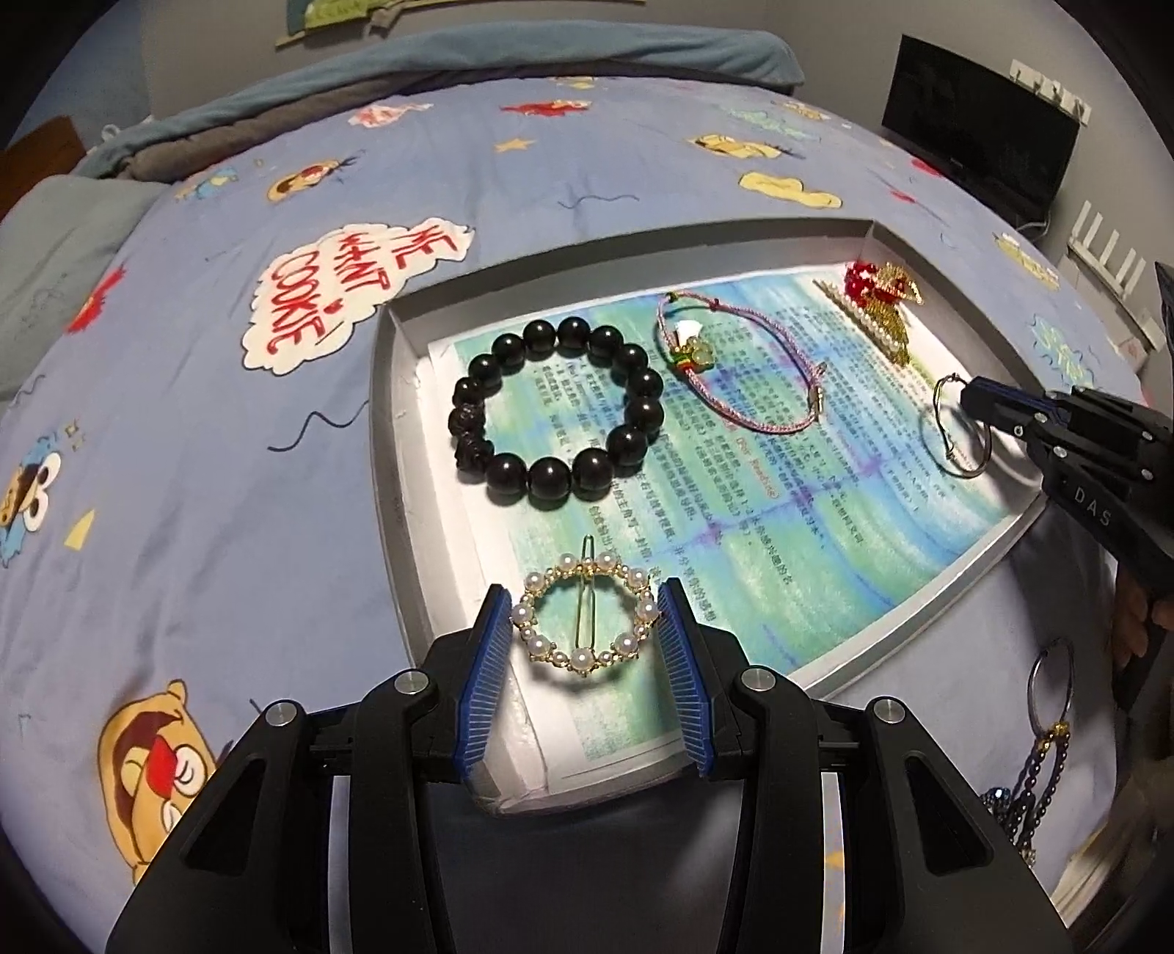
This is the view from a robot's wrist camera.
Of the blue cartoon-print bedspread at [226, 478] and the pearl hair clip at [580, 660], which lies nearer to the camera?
pearl hair clip
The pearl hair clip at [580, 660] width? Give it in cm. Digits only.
3.9
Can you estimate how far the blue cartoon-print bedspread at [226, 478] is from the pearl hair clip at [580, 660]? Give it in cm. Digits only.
16.6
